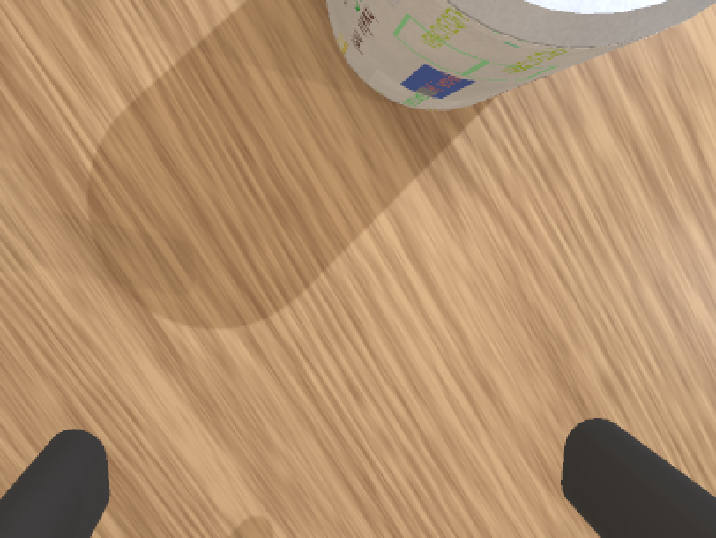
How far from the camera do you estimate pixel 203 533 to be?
0.226 meters

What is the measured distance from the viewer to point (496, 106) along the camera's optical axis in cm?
21.2

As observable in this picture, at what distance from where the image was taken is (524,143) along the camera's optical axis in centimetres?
21.5

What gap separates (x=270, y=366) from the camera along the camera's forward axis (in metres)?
0.218

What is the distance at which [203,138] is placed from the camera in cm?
20.3

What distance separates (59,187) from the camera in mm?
200

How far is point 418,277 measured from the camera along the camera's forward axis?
21.8cm

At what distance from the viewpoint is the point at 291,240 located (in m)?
0.211

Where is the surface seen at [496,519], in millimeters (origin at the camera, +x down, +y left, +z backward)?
(100, -54, -237)

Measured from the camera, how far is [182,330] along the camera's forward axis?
21.2 cm

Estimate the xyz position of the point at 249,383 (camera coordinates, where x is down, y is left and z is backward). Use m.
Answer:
(0.043, 0.041, -0.218)
